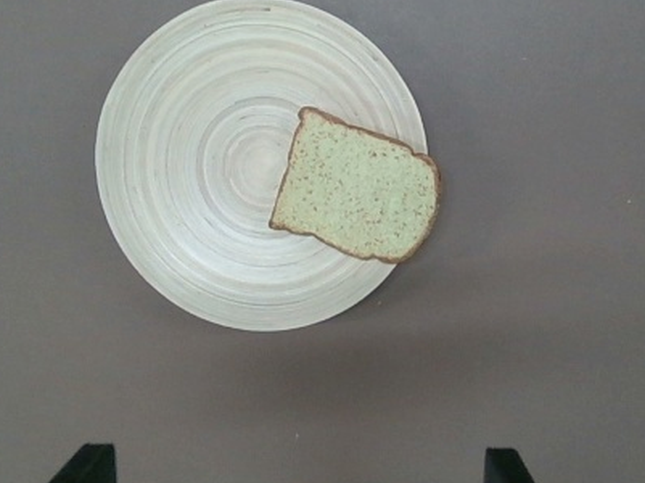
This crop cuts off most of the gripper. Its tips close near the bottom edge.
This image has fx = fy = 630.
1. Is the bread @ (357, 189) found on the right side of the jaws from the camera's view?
Yes
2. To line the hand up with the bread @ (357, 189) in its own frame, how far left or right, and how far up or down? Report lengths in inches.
Right: 0.9 inches; up: 2.3 inches
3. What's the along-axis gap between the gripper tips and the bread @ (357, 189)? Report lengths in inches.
15.3 inches
